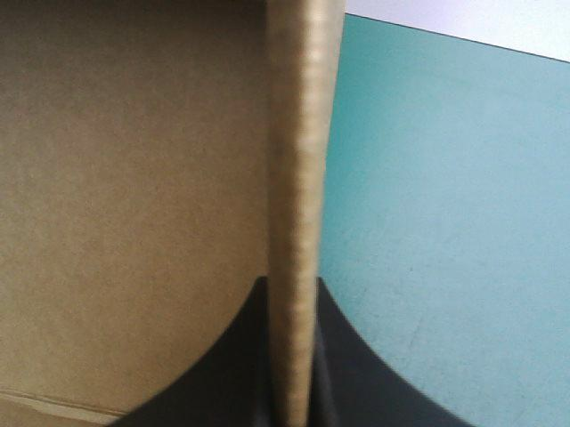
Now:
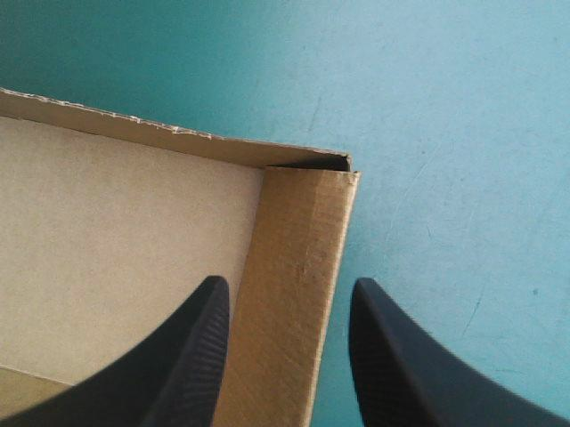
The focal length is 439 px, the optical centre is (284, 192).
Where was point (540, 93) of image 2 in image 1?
out of view
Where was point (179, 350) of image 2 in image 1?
on the gripper
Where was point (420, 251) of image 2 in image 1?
out of view
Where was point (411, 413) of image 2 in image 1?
on the gripper
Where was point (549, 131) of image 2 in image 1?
out of view
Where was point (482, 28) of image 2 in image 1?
out of view
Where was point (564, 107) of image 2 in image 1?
out of view
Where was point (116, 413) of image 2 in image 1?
on the gripper
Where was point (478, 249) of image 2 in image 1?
out of view
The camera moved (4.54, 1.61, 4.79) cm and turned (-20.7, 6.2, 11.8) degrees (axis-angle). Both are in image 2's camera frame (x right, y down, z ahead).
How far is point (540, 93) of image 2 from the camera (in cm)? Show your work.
Match in image 1: out of view, so can't triangulate
Depth ≈ 30.0 cm
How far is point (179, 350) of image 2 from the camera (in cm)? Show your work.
Match in image 1: it moves with the camera, so can't triangulate
Depth ≈ 8.1 cm
